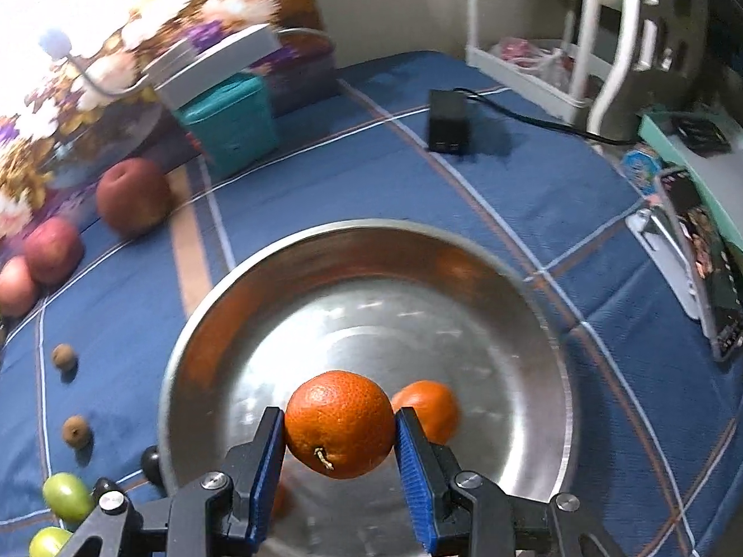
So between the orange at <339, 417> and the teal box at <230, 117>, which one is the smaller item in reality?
orange
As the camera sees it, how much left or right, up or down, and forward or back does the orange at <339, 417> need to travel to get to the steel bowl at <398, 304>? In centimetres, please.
3.9 right, 4.3 up, 11.6 forward
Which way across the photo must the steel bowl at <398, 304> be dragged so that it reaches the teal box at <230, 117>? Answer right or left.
left
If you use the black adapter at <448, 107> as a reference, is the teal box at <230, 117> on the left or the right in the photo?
left
